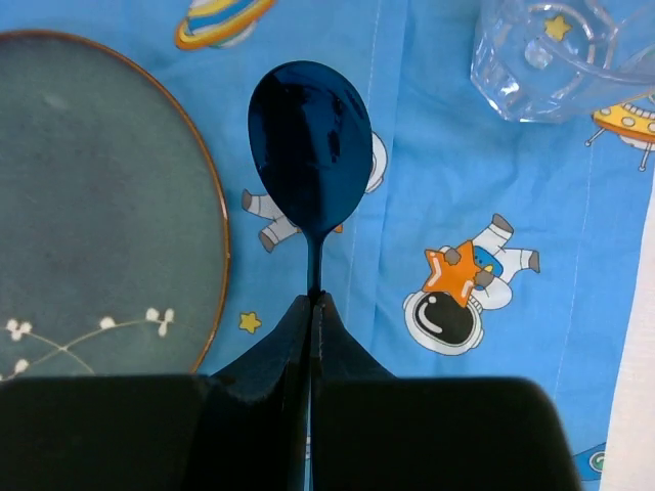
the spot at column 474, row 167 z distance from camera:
20 centimeters
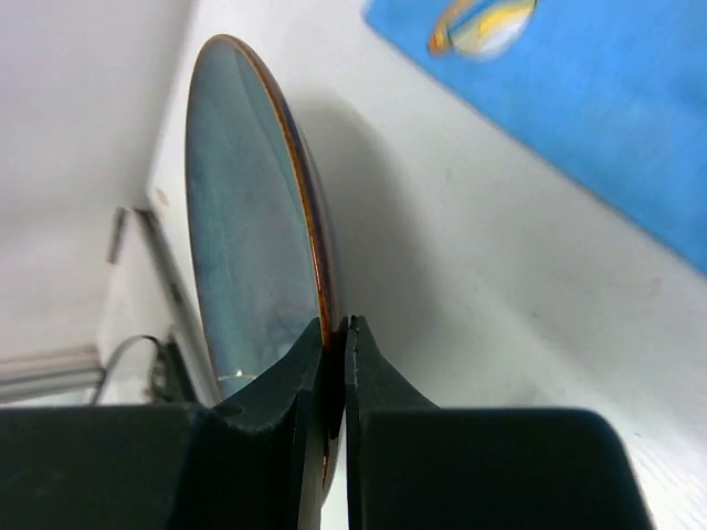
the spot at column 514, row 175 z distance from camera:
17 centimeters
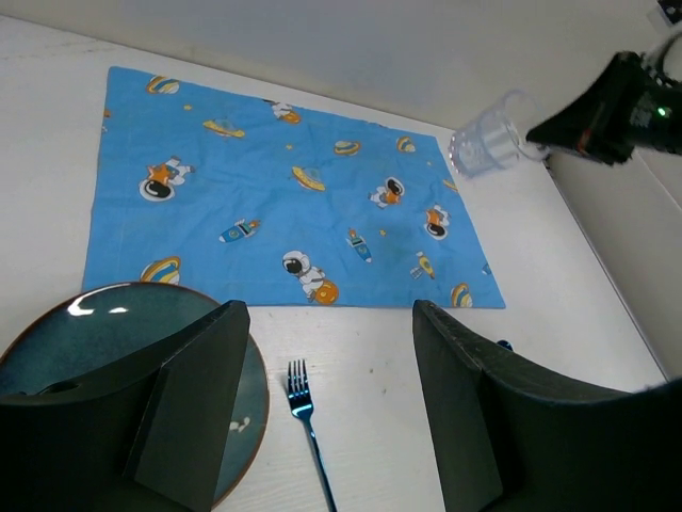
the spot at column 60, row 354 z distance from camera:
34 centimeters
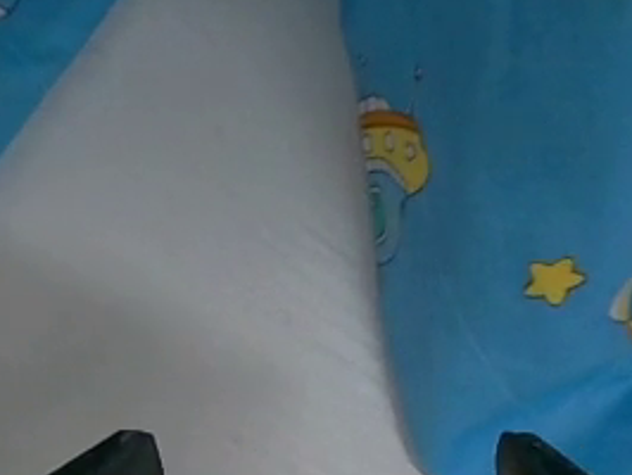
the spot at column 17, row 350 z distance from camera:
21 centimeters
